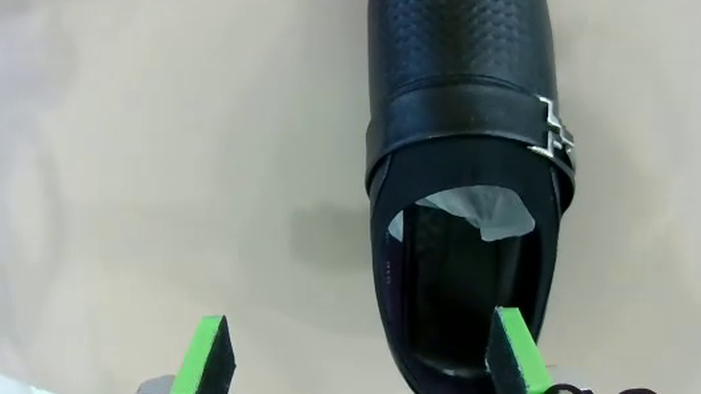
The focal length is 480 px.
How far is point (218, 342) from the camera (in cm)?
12.1
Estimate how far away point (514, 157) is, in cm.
16.1
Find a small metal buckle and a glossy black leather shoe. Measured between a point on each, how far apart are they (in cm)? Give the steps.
Small metal buckle: at (559, 141), depth ≈ 16.7 cm
Glossy black leather shoe: at (464, 125), depth ≈ 16.2 cm
Gap across the image ≈ 3.8 cm
Depth gap = 16.7 - 16.2 = 0.5 cm
Straight-line distance = √(gap across the image² + depth gap²) = √(3.8² + 0.5²) = 3.8 cm
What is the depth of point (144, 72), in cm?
26.6
